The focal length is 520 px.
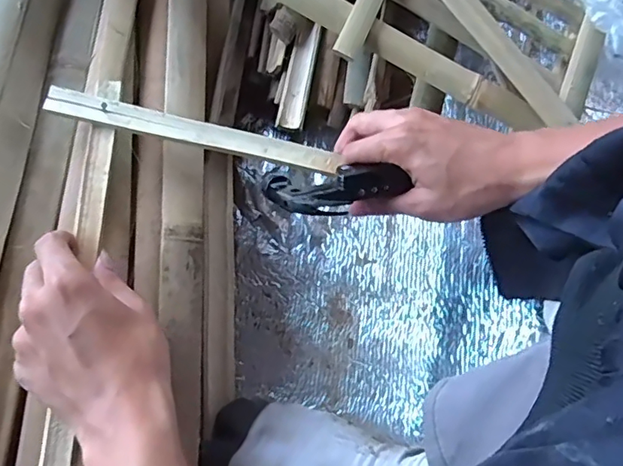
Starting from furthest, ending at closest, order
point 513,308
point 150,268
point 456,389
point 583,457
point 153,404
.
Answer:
point 513,308
point 150,268
point 456,389
point 153,404
point 583,457

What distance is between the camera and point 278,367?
1.554 feet

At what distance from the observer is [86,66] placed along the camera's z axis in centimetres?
42.7

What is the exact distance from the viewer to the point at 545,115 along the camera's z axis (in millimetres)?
472

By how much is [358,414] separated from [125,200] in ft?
0.891

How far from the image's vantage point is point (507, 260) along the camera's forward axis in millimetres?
403

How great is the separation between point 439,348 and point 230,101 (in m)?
0.298

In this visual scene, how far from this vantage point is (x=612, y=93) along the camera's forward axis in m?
0.523

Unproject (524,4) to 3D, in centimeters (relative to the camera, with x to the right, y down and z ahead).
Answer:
(20.9, -22.4, 50.6)

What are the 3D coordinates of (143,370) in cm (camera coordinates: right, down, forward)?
(-9.8, 8.0, 30.1)

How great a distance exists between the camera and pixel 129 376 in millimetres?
295

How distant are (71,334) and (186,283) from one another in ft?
0.370

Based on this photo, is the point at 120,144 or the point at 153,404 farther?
the point at 120,144

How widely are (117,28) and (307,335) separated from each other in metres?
0.316

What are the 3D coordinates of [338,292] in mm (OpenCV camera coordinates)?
(26, 57, 494)

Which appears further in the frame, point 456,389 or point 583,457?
point 456,389

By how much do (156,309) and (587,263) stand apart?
11.37 inches

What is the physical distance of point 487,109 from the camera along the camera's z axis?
0.468m

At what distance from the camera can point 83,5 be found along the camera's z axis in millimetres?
435

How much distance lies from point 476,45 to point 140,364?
0.391 m

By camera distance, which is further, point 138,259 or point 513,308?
point 513,308

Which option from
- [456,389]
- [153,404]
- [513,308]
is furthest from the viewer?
[513,308]

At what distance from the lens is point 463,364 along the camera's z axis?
45.5cm
